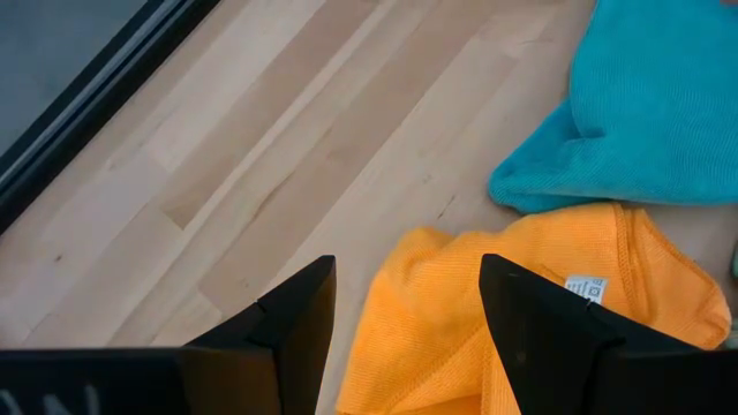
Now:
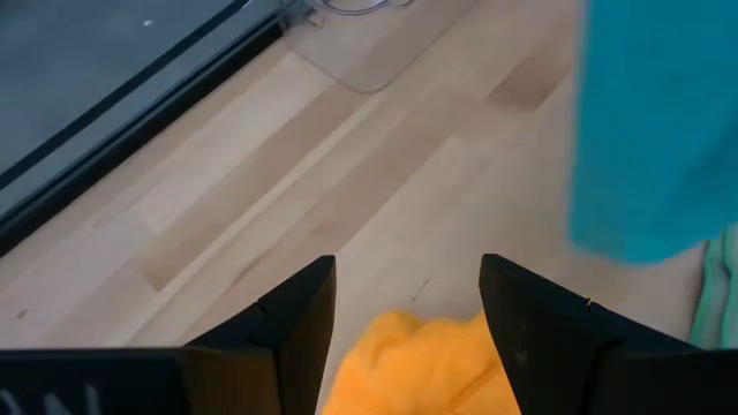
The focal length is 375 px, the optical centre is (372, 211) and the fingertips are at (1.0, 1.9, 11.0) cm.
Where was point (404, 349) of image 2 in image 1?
[435, 263]
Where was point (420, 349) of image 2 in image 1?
[451, 262]
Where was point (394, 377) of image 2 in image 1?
[426, 290]
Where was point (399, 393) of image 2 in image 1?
[432, 305]
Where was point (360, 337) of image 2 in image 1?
[388, 255]
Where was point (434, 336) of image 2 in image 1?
[465, 248]
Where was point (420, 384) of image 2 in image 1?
[453, 296]
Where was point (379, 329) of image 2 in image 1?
[408, 245]
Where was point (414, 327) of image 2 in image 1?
[444, 241]
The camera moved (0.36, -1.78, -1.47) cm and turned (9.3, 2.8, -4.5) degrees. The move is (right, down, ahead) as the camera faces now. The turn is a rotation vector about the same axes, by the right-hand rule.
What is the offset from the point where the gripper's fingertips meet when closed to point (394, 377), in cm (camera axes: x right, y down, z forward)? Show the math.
Match in image 1: (426, 290)
Lens distortion: small
Without the rotation = (426, 290) rotated by (-9.3, -2.8, 4.5) degrees = (401, 359)
Parallax in y = 359 - 377 = -18 px
Pixels from centre = 359 - 211 = 148 px
Depth = (focal length × move down - pixels from centre × move ahead) / parallax = (375 × (-1.78) - 148 × (-1.47)) / (-18) = (-667.5 - (-217.56)) / (-18) = -449.94 / (-18) = 25.0 cm
Right of the camera = (x - centre x) × depth / focal length = (394 - 372) × 25.0 / 375 = 1.5 cm
Down from the camera = (y - centre y) × depth / focal length = (377 - 211) × 25.0 / 375 = 11.1 cm
From the fingertips = (right, down, depth) - fingertips = (1.5, 11.1, 25.0) - (1.0, 1.9, 11.0) = (0.5, 9.2, 14.0) cm
Between the fingers? no
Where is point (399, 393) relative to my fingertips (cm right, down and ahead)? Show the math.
Match in image 1: (432, 305)
Lens distortion: small
Without the rotation = (432, 305) rotated by (-9.3, -2.8, 4.5) degrees = (406, 376)
Parallax in y = 376 - 393 = -17 px
Pixels from centre = 376 - 211 = 165 px
Depth = (focal length × move down - pixels from centre × move ahead) / parallax = (375 × (-1.78) - 165 × (-1.47)) / (-17) = (-667.5 - (-242.55)) / (-17) = -424.95 / (-17) = 25.0 cm
Right of the camera ≈ 1.8 cm
Down from the camera ≈ 12.3 cm
From the fingertips = (right, down, depth) - fingertips = (1.8, 12.3, 25.0) - (1.0, 1.9, 11.0) = (0.8, 10.4, 14.0) cm
Between the fingers? no
